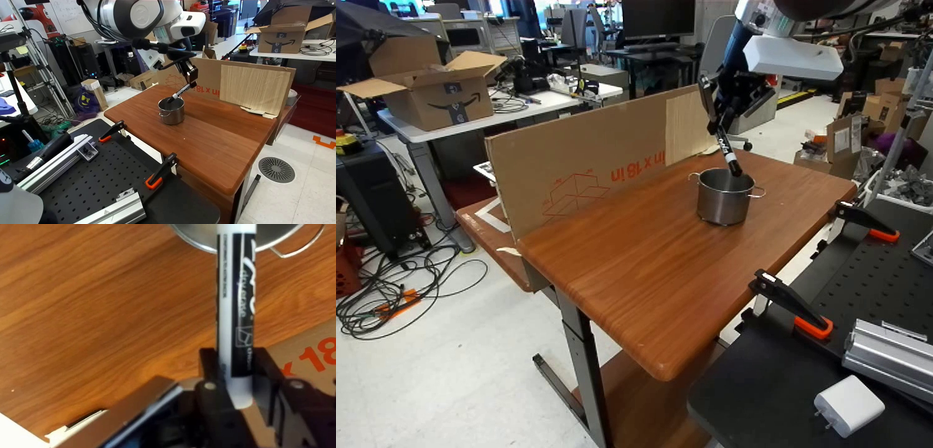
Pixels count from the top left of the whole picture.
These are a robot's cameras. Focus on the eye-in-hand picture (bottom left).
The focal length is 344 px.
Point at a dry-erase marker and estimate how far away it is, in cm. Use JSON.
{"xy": [236, 303], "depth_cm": 15.1}
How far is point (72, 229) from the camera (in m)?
0.240
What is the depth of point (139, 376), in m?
0.342
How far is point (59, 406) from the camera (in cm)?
35.5
